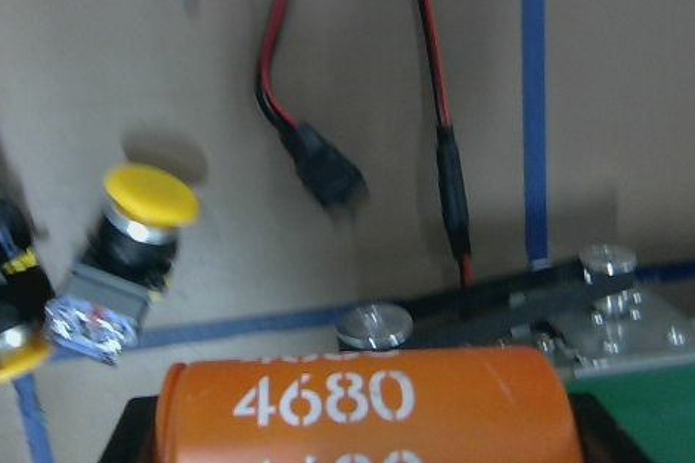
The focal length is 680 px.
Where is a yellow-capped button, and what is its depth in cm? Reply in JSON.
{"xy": [149, 196], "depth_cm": 26.4}
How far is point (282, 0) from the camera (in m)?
0.27
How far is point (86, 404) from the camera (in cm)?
32.0
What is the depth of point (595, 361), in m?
0.25
